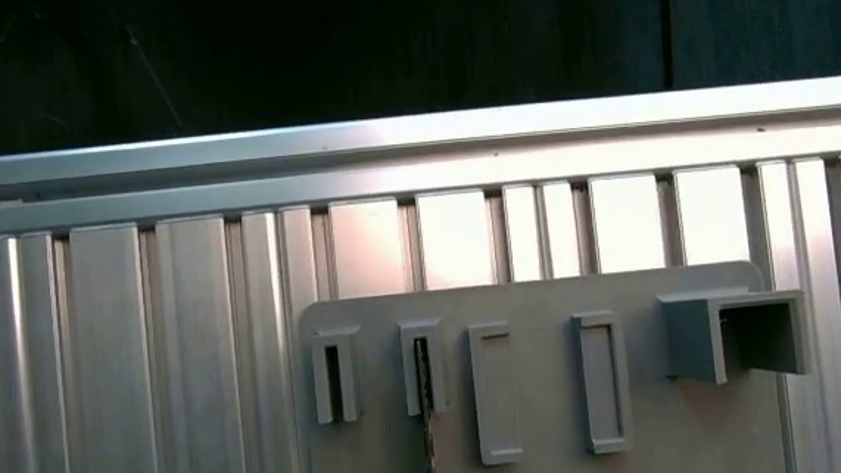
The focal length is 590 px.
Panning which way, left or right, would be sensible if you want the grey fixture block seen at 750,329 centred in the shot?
right

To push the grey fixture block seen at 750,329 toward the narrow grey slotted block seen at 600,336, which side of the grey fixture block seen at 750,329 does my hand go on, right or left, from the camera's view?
right

